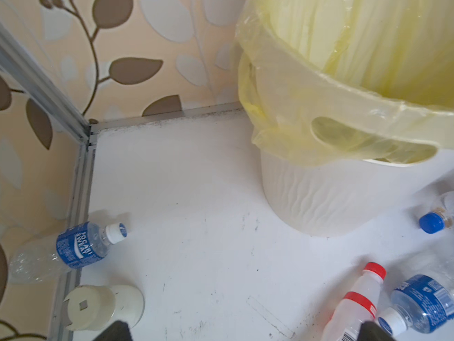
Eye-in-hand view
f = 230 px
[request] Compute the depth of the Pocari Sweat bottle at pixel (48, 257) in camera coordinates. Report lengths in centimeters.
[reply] 39.0 cm
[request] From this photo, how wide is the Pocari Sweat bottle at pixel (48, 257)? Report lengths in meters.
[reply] 0.054 m
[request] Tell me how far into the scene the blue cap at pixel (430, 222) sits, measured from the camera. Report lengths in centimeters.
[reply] 37.8 cm
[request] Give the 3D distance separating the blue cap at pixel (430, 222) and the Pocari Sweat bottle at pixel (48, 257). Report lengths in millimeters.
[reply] 638 mm
